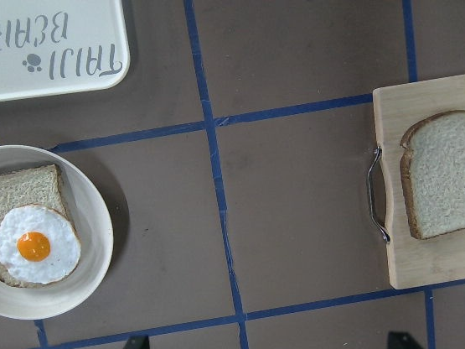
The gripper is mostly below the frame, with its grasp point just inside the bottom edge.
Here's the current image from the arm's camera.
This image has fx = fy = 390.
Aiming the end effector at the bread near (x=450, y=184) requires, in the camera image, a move up.
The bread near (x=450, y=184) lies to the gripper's right.
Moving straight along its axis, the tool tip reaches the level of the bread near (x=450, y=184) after 28.9 centimetres.
